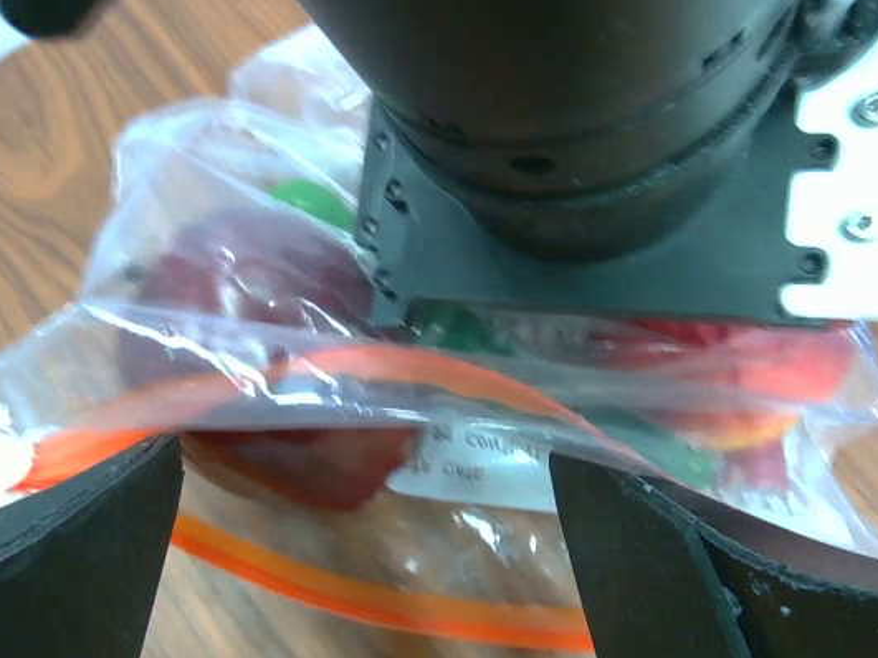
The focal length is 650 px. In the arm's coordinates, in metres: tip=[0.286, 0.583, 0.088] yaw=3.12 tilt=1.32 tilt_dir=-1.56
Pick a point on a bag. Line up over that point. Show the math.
Bag: pixel (381, 531)
Where the gripper would land: (393, 507)
Offset right in the picture ≈ -0.005 m
Offset up in the picture ≈ -0.007 m
Picture right, in the arm's axes = (cos(yaw), sin(yaw)) = (cos(3.12), sin(3.12)) = (-1.000, 0.022)
Picture up, in the arm's axes = (-sin(yaw), cos(yaw)) = (-0.022, -1.000)
Move = offset right × picture right + offset up × picture up = -0.005 × (-1.000, 0.022) + (-0.007) × (-0.022, -1.000) = (0.005, 0.007) m
New position = tip + move = (0.286, 0.583) + (0.005, 0.007) = (0.291, 0.590) m
Distance to move = √(0.005² + 0.007²) = 0.009 m
Lined up already (within 0.02 m)? 0.009 < 0.02, so yes
